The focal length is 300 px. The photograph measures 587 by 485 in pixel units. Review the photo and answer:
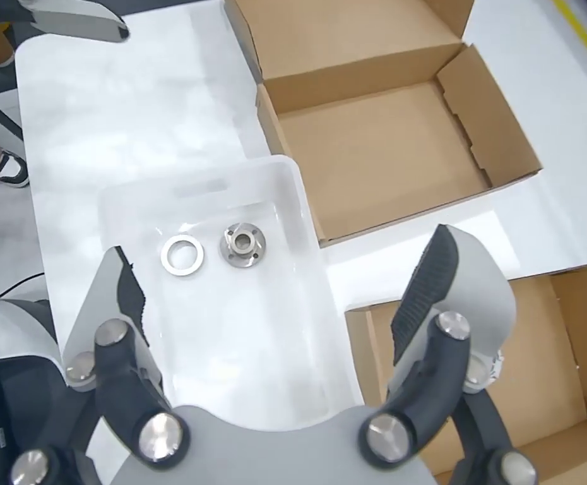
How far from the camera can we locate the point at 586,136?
127.0 cm

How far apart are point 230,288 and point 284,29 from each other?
0.355 metres

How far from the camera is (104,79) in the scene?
15.31 inches

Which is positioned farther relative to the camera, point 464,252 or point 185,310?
point 185,310

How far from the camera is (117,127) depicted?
0.381 m

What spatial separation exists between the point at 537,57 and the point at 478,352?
1.859 meters

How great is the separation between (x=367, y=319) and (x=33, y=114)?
1.589 ft

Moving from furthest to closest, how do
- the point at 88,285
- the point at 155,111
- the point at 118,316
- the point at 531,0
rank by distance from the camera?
the point at 531,0 > the point at 155,111 > the point at 88,285 > the point at 118,316

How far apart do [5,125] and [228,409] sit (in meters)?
0.816

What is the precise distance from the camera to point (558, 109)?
50.07 inches

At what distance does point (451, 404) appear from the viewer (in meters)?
0.068

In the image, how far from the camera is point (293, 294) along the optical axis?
376 millimetres

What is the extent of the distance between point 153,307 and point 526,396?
1.534 feet

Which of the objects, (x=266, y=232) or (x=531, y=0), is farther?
(x=531, y=0)

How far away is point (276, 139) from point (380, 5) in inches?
11.39

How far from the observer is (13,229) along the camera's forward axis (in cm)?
92.0

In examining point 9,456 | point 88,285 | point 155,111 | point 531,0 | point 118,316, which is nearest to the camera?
point 118,316

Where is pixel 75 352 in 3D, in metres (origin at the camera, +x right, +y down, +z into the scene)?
(-0.057, 0.029, 0.080)

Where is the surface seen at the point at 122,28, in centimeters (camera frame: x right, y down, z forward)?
(-10.1, -12.4, 16.0)

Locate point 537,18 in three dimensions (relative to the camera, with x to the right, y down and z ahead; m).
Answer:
(1.209, -1.093, 1.339)

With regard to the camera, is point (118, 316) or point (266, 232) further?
point (266, 232)

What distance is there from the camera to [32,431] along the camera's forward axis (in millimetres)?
609

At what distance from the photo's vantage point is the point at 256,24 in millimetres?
391
